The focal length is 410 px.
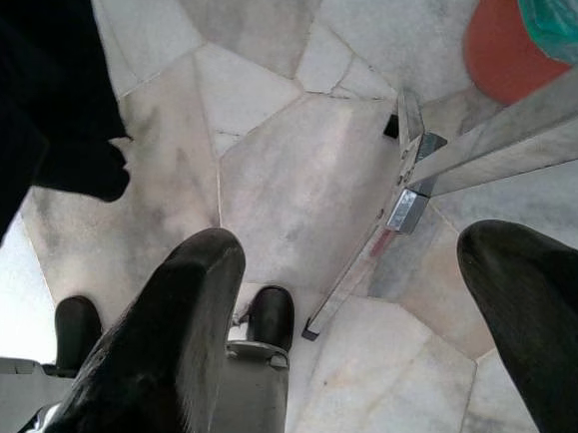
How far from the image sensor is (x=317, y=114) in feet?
2.070

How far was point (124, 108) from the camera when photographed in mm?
647

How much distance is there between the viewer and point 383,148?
0.624 m

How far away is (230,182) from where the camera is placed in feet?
2.098

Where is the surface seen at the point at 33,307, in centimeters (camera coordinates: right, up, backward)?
(-41.3, -14.8, -65.2)

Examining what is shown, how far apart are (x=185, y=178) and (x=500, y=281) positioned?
601 millimetres

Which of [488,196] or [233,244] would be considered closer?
[233,244]

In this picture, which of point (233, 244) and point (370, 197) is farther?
point (370, 197)

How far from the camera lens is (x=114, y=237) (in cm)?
64.6

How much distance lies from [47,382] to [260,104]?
47.6 centimetres

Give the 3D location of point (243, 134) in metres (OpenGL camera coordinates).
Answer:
(-0.072, 0.129, -0.638)

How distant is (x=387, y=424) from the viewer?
2.055ft

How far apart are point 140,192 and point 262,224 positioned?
0.662 feet

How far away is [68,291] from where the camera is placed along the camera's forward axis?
0.649m

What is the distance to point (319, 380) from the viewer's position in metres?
0.631

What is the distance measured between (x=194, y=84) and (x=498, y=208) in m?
0.509

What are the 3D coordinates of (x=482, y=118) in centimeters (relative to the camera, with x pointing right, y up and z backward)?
(29.2, 14.8, -61.0)

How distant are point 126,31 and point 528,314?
0.723 metres

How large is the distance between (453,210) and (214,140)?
1.269 feet

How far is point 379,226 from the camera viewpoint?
354 millimetres
